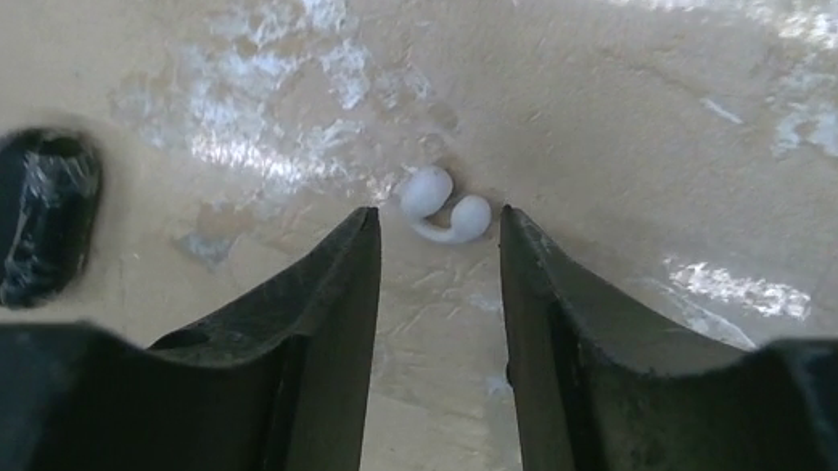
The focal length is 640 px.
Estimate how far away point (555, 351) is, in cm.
7.5
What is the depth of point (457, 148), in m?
0.200
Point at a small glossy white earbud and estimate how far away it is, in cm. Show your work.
Pixel: (425, 192)
Endpoints: (405, 183), (478, 235)
Span in the image = √((478 − 405)² + (235 − 183)²) = 90 px
Physical span ≈ 2.8 cm
Distance from the camera = focal length × physical span ÷ span in the image = 640 × 2.8 ÷ 90 = 19.9 cm
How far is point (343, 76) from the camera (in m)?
0.204
